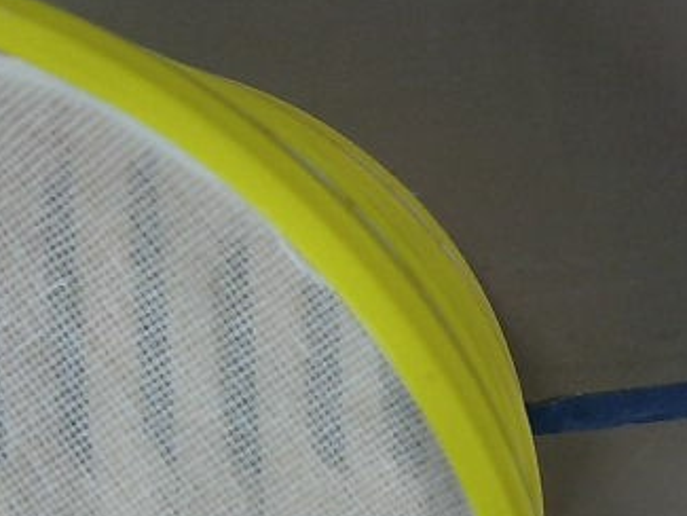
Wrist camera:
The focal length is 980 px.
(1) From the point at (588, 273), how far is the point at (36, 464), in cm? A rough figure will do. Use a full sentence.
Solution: A string stretched from the point at (588, 273) to the point at (36, 464) would measure 15 centimeters.
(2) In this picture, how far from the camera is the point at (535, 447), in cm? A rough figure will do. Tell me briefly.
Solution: The depth of the point at (535, 447) is 26 centimeters.
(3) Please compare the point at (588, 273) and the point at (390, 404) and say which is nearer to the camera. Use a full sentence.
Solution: Of the point at (588, 273) and the point at (390, 404), the camera is closer to the point at (390, 404).
